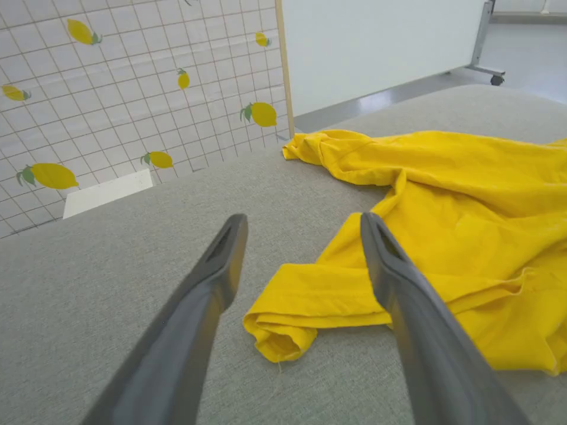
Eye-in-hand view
- closer to camera: the point at (274,398) or the point at (386,49)?
- The point at (274,398) is closer.
- Is the point at (564,62) nearer to the camera than the point at (236,48), or the other way round?
- The point at (236,48) is in front.
- I need to know if the point at (240,48) is closer than 39cm to the camera.
- No
- Tell me how far into the scene the point at (510,74) sits, measured from the camera.
- The point at (510,74) sits about 142.6cm away.
- What's the z-distance of the point at (199,228) from the camera?
- 28.7cm or so.
- Calculate the distance from the point at (274,398) to the point at (199,228).
- They're about 16.8cm apart.
